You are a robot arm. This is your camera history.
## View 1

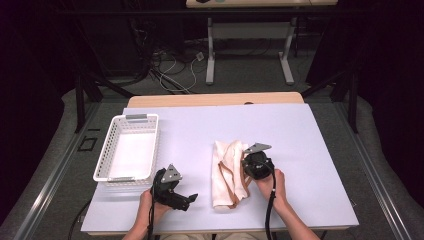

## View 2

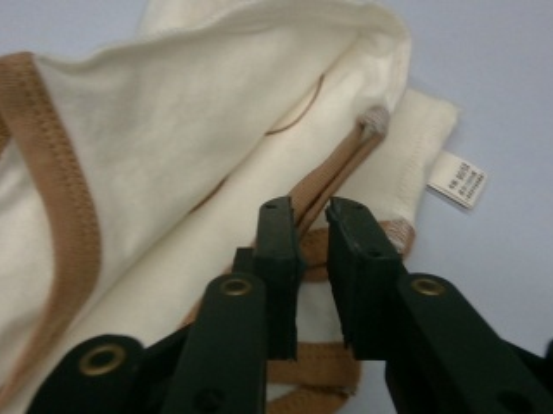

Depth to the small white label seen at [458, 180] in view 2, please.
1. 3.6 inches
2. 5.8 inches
2. 5.8 inches
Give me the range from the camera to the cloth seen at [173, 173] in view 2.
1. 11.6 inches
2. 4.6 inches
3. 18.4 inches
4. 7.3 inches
2. 4.6 inches
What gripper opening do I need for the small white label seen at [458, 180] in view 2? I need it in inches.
0.7 inches.
